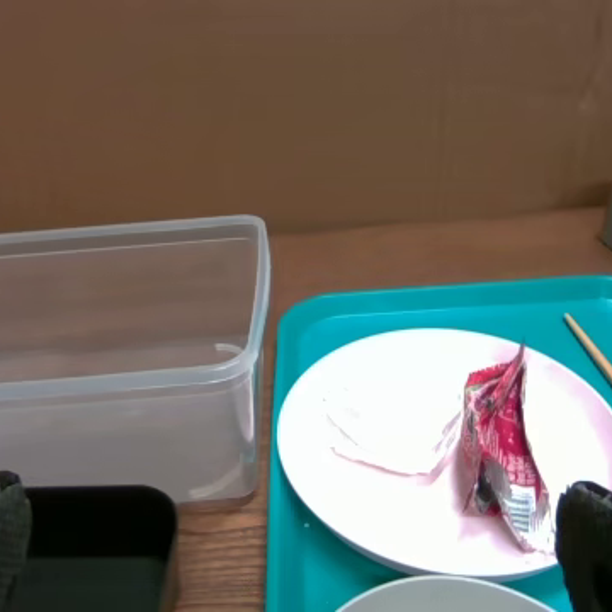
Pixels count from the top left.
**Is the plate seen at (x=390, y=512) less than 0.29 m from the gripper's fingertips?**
yes

